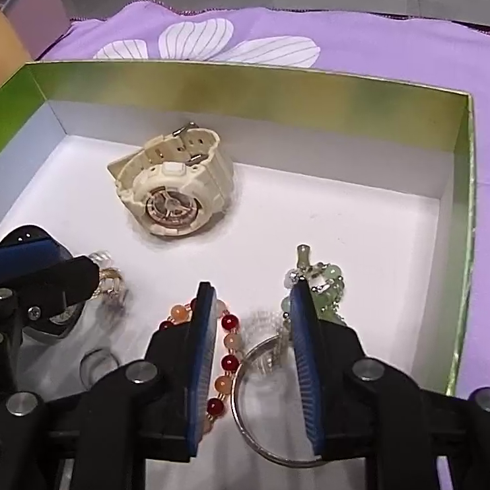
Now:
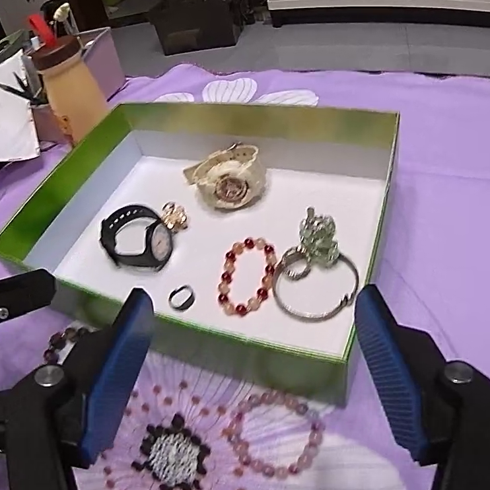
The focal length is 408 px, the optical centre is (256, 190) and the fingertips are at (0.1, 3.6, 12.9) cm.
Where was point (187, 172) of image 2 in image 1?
[113, 168]
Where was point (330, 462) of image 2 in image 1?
out of view
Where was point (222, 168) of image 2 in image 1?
[156, 177]
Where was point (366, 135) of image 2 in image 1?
[404, 123]
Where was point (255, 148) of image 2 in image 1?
[216, 137]
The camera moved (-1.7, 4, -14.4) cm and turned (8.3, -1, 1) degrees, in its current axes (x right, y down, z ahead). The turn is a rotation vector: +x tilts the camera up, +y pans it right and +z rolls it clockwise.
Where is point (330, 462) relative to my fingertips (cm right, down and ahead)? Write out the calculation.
Match in image 1: out of view, so can't triangulate
Depth by eye ≈ 19.2 cm
Right of the camera ≈ 4.3 cm
Down from the camera ≈ 15.5 cm
From the fingertips = (right, down, depth) - fingertips = (4.3, 15.5, 19.2) - (0.1, 3.6, 12.9) = (4.2, 11.9, 6.3) cm
If I closed now, would that point be between the fingertips? no
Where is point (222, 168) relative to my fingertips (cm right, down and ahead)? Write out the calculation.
Match in image 1: (156, 177)
Lens distortion: small
Without the rotation = (156, 177) rotated by (-8.3, 1, -1) degrees = (163, 238)
Disparity in y = 238 - 168 = 70 px
Pixels from centre = 238 - 190 = 48 px
Depth = (focal length × move down - pixels from centre × move ahead) / disparity = (408 × 4 - 48 × (-14.4)) / 70 = (1632 - (-691.2)) / 70 = 2323.2 / 70 = 33.2 cm
Right of the camera = (x - centre x) × depth / focal length = (222 - 256) × 33.2 / 408 = -2.8 cm
Down from the camera = (y - centre y) × depth / focal length = (168 - 190) × 33.2 / 408 = -1.8 cm
From the fingertips = (right, down, depth) - fingertips = (-2.8, -1.8, 33.2) - (0.1, 3.6, 12.9) = (-2.9, -5.4, 20.3) cm
If I closed now, would that point be between the fingertips? no
